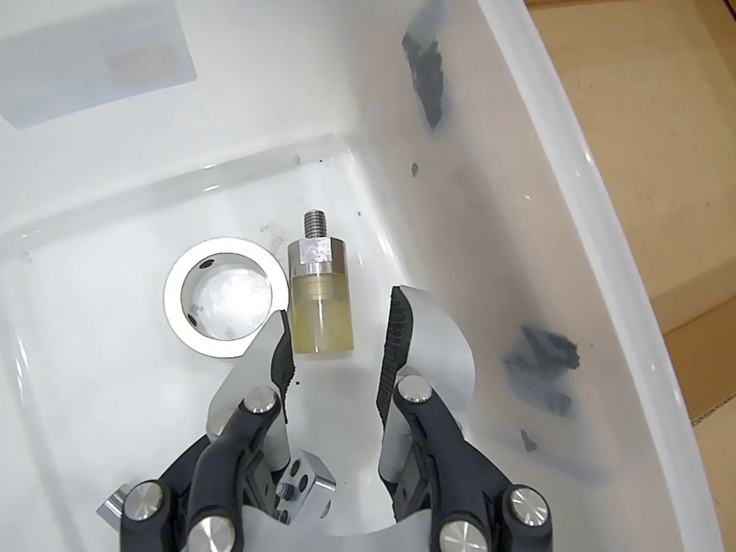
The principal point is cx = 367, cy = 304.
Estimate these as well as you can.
Input: Give three numbers, x, y, z, in mm: the position of the threaded metal stud relative to the camera, with axes x right, y down, z forward.
Output: -12, -8, 134
